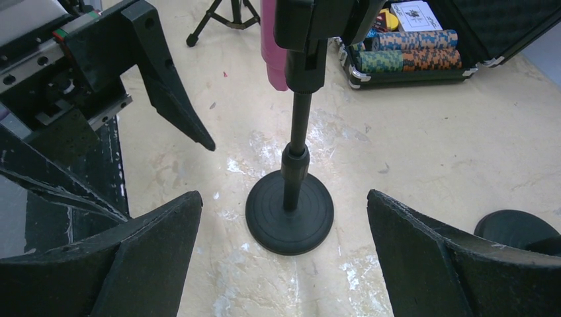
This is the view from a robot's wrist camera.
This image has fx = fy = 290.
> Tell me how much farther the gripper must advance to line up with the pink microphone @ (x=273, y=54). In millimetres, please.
It's 108 mm.
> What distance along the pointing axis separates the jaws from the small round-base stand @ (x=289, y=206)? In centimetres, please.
10.8 cm more.
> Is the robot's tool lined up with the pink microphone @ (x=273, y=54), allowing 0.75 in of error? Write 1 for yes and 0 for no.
0
